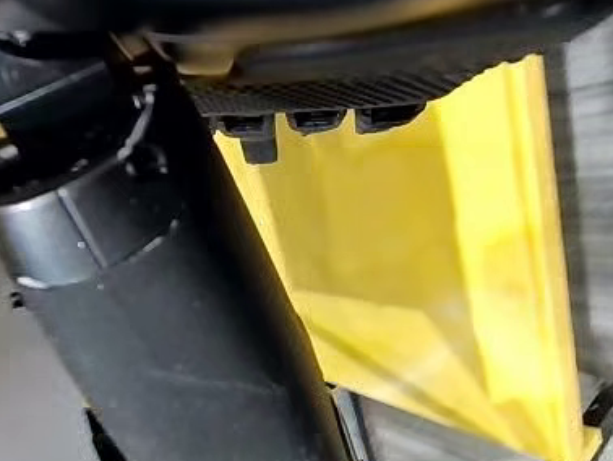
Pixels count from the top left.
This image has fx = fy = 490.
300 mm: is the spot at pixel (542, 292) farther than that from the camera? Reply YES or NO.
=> YES.
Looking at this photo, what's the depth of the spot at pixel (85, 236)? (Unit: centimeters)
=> Around 5.7 cm.
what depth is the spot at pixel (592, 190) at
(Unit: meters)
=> Around 0.660 m.
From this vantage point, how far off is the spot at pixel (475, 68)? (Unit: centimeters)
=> Around 7.0 cm.
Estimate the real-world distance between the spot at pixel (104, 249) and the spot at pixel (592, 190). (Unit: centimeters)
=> Around 71.4 cm.
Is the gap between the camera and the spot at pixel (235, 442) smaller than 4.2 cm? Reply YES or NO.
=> NO.
